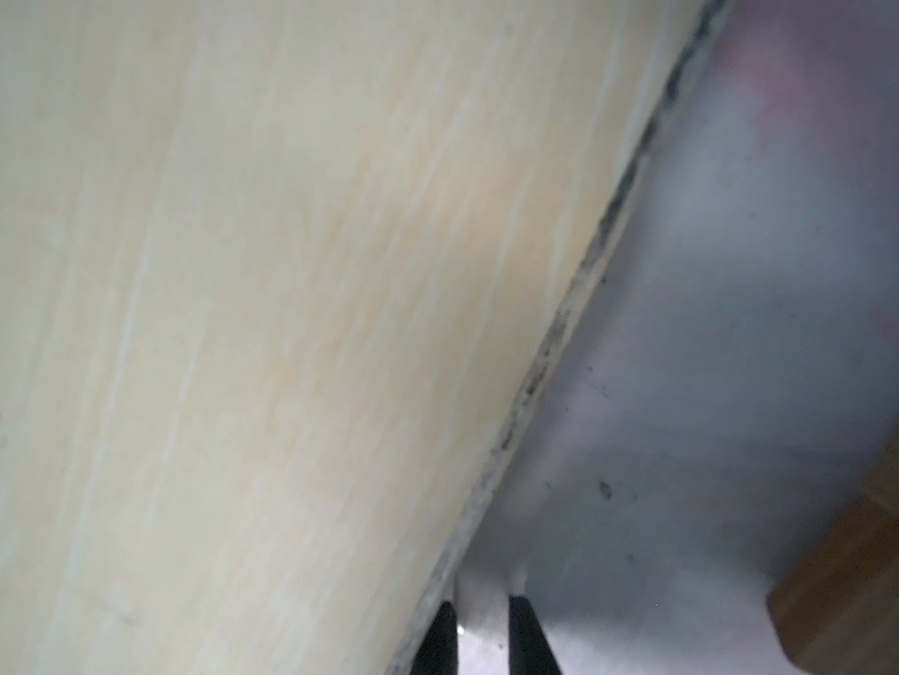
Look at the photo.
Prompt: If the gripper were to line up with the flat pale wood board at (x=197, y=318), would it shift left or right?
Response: left

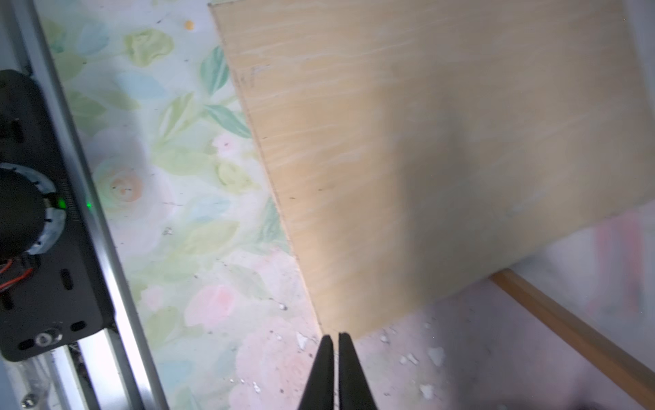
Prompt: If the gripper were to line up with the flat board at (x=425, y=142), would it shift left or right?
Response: right

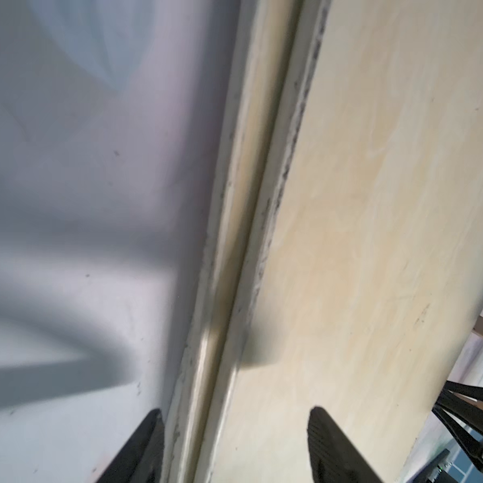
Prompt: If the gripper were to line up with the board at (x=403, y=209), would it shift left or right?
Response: right

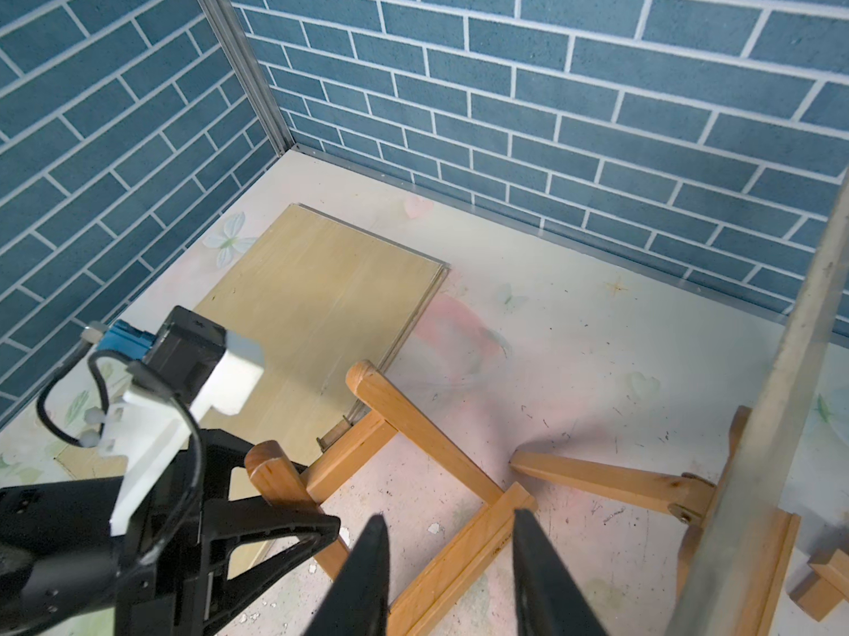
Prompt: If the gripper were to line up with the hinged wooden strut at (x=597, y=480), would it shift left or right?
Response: right

